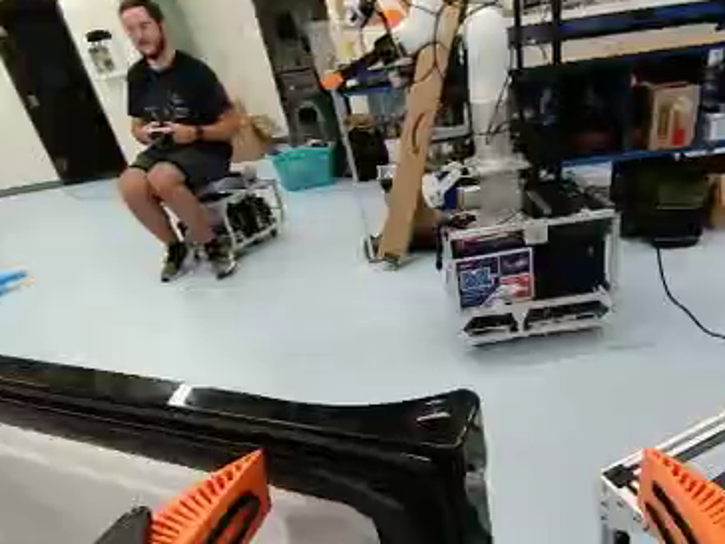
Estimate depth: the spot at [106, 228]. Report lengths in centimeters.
467 cm
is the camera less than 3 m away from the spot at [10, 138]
no
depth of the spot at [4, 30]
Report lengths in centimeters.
686 cm
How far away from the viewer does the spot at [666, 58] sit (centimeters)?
213 cm
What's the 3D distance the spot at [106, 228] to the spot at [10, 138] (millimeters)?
3708 mm
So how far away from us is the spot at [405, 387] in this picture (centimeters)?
154 cm
